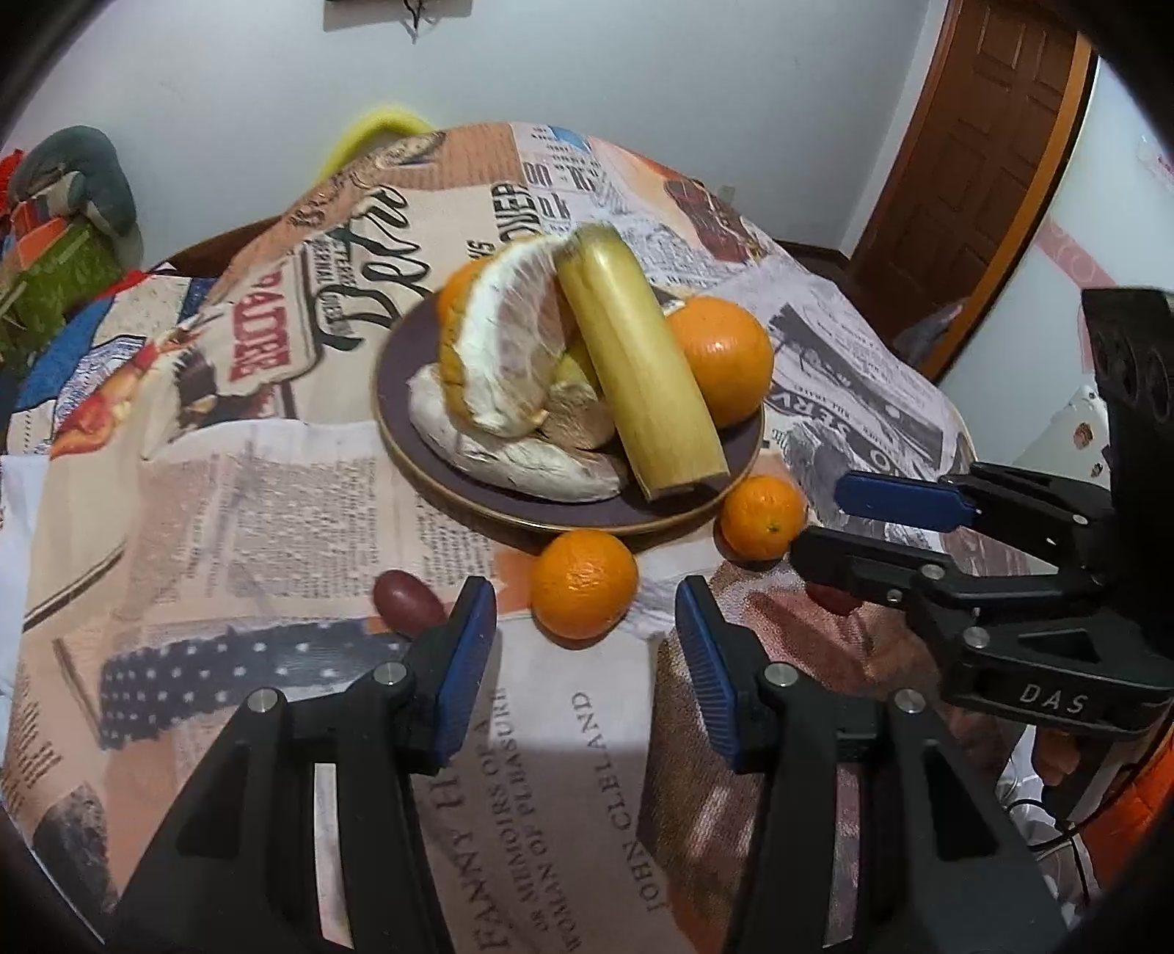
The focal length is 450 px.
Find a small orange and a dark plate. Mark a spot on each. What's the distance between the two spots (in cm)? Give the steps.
Small orange: pixel (585, 577), depth ≈ 13.6 cm
Dark plate: pixel (413, 343), depth ≈ 21.2 cm
Difference across the image ≈ 13.2 cm
Depth difference = 21.2 - 13.6 = 7.6 cm
Total distance = √(difference across the image² + depth difference²) = √(13.2² + 7.6²) = 15.2 cm
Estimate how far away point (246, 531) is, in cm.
14.0
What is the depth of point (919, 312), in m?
1.567
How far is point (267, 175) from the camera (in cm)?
85.5
